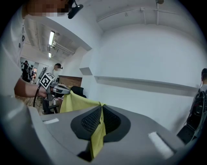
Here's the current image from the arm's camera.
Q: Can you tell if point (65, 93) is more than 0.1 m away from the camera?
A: Yes.
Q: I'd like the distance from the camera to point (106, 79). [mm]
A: 1094 mm.
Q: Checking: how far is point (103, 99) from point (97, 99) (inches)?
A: 6.5 in.
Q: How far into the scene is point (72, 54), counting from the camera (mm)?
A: 2652 mm.
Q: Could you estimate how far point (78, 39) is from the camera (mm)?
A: 803 mm.
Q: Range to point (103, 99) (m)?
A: 1.039 m.
